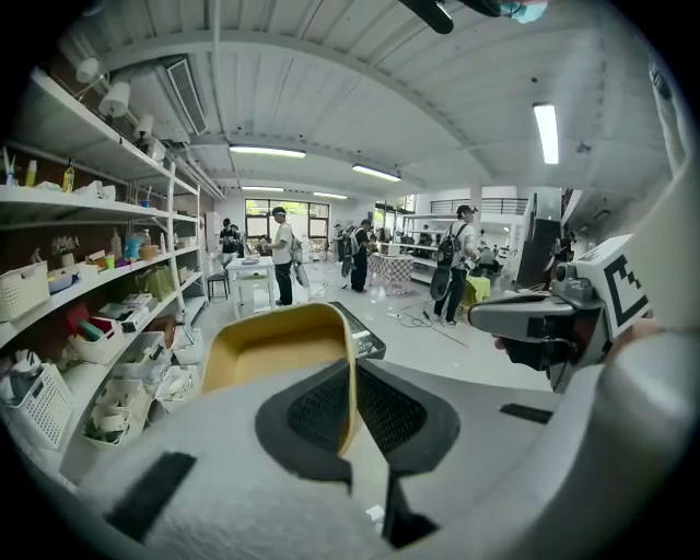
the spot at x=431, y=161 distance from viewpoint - 282 centimetres
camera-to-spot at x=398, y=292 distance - 365 centimetres
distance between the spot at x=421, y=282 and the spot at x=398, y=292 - 135 centimetres
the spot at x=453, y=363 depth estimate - 148 centimetres
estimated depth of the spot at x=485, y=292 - 206 centimetres
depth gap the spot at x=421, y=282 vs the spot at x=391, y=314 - 197 centimetres
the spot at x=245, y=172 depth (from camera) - 353 centimetres
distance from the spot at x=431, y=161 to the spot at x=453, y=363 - 368 centimetres
